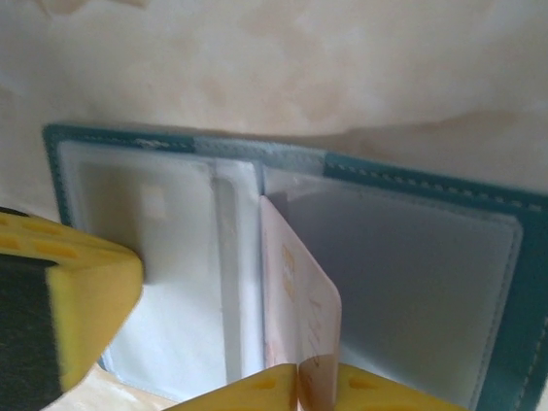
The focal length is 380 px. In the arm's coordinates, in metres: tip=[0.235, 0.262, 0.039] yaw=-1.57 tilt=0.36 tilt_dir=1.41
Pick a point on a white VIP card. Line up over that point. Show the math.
White VIP card: pixel (301, 296)
Where the gripper would land: (313, 381)
Error right in the image ≈ -0.003 m
Error up in the image ≈ 0.023 m
Image right, in the arm's axes = (cos(yaw), sin(yaw)) = (cos(-1.57), sin(-1.57)) = (0.001, -1.000)
Image up, in the arm's axes = (-sin(yaw), cos(yaw)) = (1.000, 0.001)
Move = error right × image right + error up × image up = -0.003 × (0.001, -1.000) + 0.023 × (1.000, 0.001) = (0.023, 0.003) m
Goal = tip + move = (0.235, 0.262) + (0.023, 0.003) = (0.258, 0.265) m
Distance to move = √(0.023² + 0.003²) = 0.023 m
Lined up before the move (within 0.02 m)? 0.023 ≥ 0.02, so no
